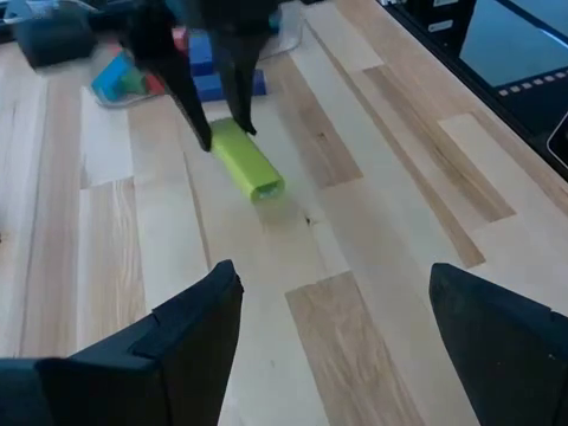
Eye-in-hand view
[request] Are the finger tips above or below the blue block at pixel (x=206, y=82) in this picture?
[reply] In the picture, the finger tips are below the blue block at pixel (x=206, y=82).
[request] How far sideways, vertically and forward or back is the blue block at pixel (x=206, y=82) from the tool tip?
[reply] The fingertips need to go 10.3 cm to the left, 5.2 cm up and 29.7 cm forward.
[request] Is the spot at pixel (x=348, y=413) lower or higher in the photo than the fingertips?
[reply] In the photo, the spot at pixel (x=348, y=413) appears lower than the fingertips.
